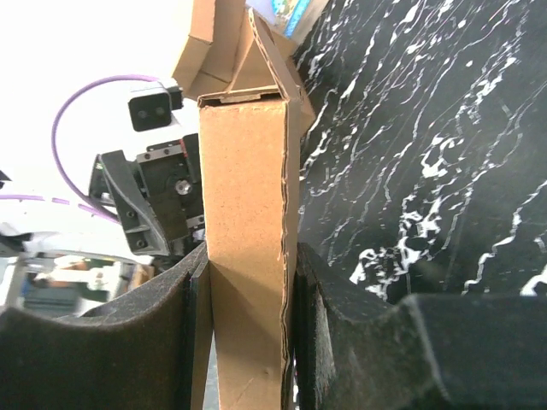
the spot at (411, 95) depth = 0.36 m
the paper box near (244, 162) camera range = 0.10 m
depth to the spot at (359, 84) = 0.44 m
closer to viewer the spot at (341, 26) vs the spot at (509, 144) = The spot at (509, 144)
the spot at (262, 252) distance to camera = 0.11 m
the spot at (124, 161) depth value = 0.31 m
